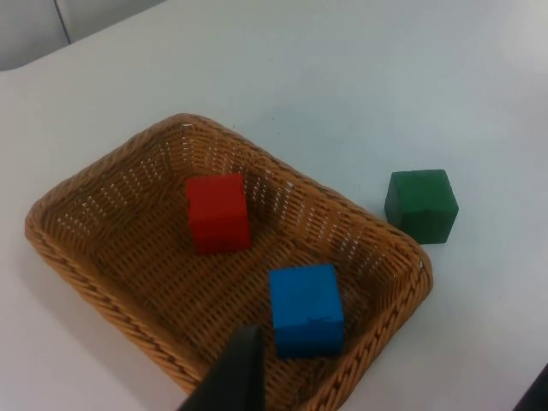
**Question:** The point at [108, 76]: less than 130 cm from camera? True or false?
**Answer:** true

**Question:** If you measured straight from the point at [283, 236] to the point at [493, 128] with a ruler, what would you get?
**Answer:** Estimated: 28.1 cm.

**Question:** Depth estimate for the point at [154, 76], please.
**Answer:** Its depth is about 65.8 cm.

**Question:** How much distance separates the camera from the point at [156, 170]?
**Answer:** Maybe 50.9 cm.

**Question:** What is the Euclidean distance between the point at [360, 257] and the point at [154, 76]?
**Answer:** About 37.3 cm apart.

